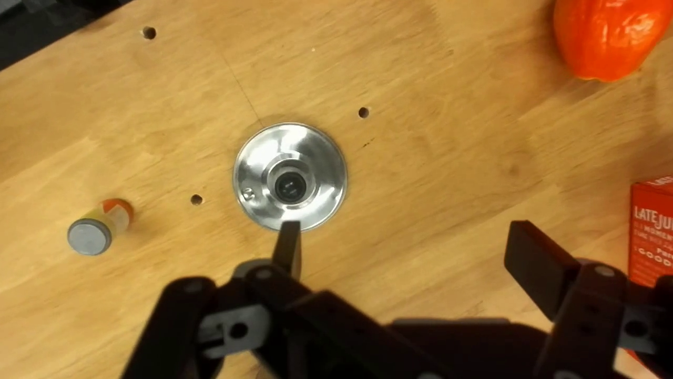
<question>what's the real distance the lid @ (326, 173) to the point at (316, 242)
I need it in inches. Leave out the unit.</question>
<answer>2.6</answer>
<question>is the point at (457, 179) behind the point at (93, 57) depth-wise
(Y/N)</question>
<answer>Y</answer>
<question>What is the distance between the camera and the lid @ (326, 173) in inches? Leave out the unit.</question>
<answer>12.6</answer>
<question>Give me the depth of the point at (128, 164). I need it in inches. Leave out the unit.</question>
<answer>12.1</answer>
<question>What depth would a depth sensor at the camera report for the point at (569, 199) in inches? Leave out the unit.</question>
<answer>14.4</answer>
<question>So how far away from us is the point at (381, 236) in this picture in inches? Leave out the unit.</question>
<answer>13.9</answer>
<question>Along the viewing direction, how far away is the point at (94, 77) in inches? Leave out the unit.</question>
<answer>11.4</answer>
<question>depth of the point at (316, 242)
I need it in inches. Leave out the unit.</question>
<answer>13.6</answer>
